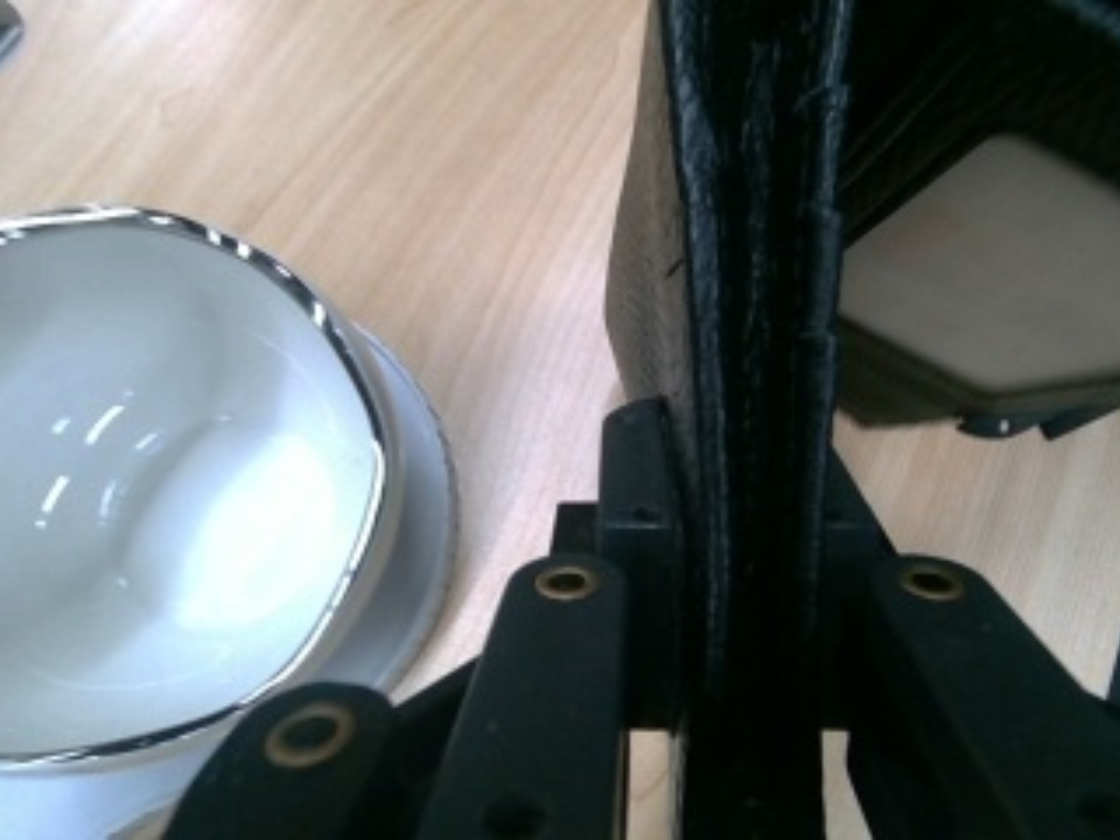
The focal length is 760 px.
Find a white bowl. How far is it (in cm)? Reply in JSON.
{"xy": [155, 442], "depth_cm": 24.3}
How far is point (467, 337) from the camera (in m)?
0.28
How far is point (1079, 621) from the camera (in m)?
0.26
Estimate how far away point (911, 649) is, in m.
0.06
